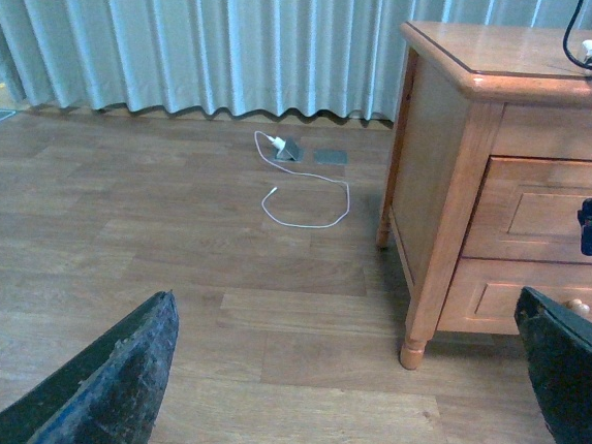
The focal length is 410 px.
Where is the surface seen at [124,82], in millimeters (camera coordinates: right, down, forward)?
(-699, -571, 1683)

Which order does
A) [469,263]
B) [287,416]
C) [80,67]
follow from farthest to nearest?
[80,67], [287,416], [469,263]

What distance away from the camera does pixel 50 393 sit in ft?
0.214

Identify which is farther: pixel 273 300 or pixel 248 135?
pixel 248 135

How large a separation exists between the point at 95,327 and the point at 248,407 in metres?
0.355

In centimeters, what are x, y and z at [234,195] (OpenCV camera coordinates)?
(-18.6, -7.9, 124.5)

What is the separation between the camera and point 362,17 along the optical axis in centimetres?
154.4

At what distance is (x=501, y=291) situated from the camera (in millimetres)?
600

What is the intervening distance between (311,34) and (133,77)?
0.742 m

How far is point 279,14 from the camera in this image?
1.545m

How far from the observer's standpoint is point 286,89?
171.1cm

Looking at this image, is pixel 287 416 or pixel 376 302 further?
pixel 376 302

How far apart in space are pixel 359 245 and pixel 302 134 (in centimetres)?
76.9

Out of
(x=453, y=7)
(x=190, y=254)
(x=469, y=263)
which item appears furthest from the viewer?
(x=453, y=7)

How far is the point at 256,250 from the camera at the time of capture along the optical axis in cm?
102.1

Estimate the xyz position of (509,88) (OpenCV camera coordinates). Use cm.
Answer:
(22.2, -13.9, 42.5)

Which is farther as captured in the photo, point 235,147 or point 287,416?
point 235,147

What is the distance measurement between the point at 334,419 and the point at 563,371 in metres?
0.629

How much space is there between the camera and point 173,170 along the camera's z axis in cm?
137.3

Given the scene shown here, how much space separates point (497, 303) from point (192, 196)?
89.0 centimetres

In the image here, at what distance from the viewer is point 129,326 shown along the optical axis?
0.081 m

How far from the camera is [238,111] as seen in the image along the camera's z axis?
1.742m

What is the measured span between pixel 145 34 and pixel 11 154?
65.8 centimetres
